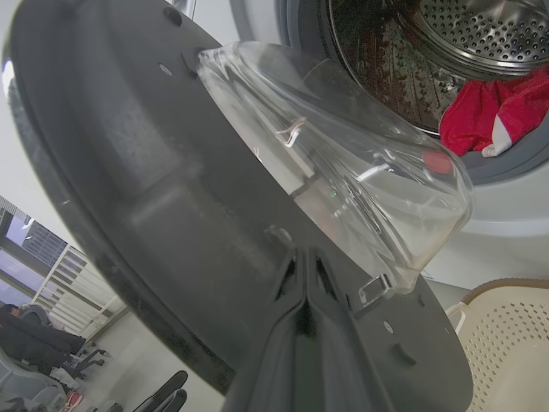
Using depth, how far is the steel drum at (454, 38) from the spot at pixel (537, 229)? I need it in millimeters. 376
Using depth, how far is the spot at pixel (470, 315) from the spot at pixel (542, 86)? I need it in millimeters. 318
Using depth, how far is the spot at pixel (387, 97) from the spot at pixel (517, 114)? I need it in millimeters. 223
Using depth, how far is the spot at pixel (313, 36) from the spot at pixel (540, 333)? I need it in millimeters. 535
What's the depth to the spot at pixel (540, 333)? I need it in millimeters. 401
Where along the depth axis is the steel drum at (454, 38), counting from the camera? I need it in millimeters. 499
